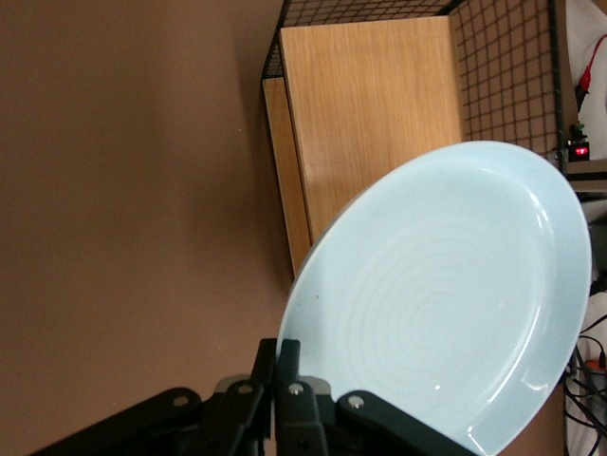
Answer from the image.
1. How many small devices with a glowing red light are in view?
There is one small device with a glowing red light.
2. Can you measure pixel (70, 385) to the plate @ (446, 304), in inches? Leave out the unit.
17.5
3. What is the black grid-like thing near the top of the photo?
It is a wire mesh panel.
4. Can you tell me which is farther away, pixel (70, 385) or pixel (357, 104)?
pixel (70, 385)
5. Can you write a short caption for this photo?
A black robot gripper holds a pale plate by its rim above a brown surface, with wooden boards and black wire mesh nearby.
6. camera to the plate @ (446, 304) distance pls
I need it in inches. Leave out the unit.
7.4
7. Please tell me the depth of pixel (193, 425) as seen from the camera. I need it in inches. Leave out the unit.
4.2
